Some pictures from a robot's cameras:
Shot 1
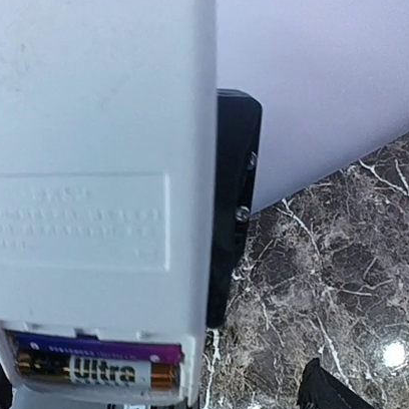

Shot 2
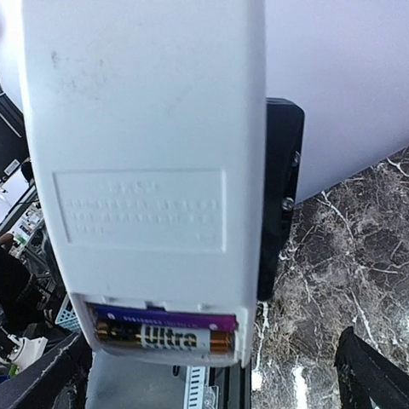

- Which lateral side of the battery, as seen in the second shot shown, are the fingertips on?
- Right.
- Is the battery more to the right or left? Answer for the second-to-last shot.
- Left.
